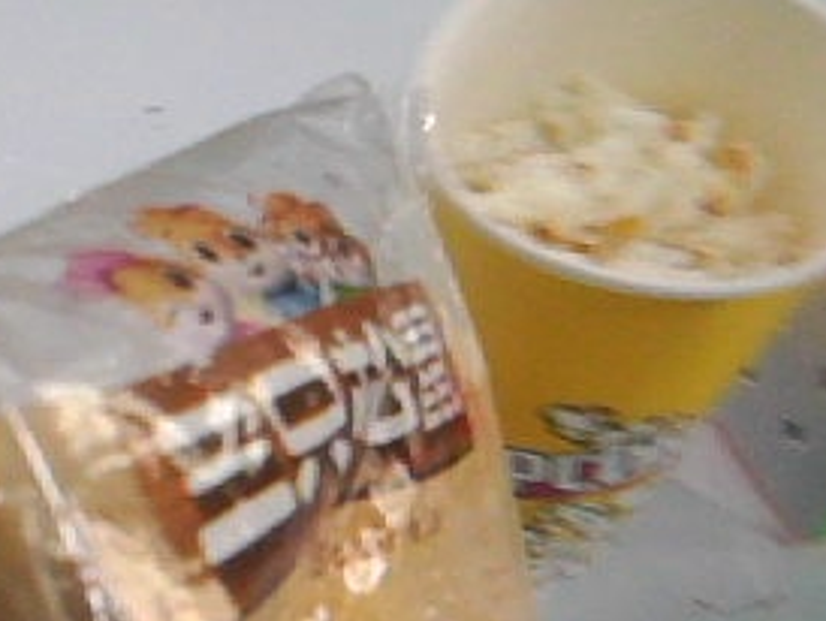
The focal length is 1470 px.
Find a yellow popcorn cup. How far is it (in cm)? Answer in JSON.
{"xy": [610, 363], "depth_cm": 36.8}
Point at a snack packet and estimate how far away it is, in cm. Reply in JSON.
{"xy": [143, 477], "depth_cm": 11.3}
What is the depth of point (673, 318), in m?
0.352
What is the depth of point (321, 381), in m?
0.131
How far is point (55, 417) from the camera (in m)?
0.113
